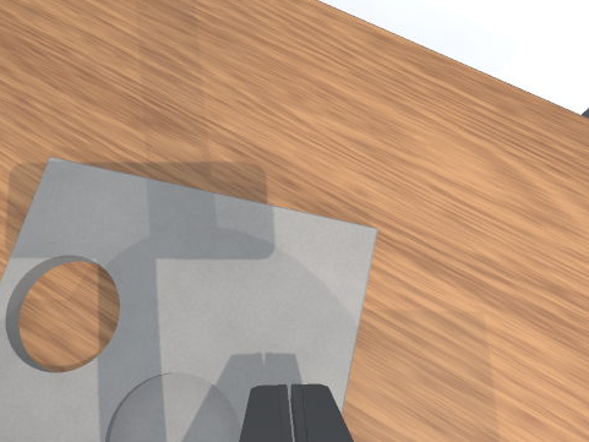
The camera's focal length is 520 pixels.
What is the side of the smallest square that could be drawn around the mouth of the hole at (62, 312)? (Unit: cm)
3.8
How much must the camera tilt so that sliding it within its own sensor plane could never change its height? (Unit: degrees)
18
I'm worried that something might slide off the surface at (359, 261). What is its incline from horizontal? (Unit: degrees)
0
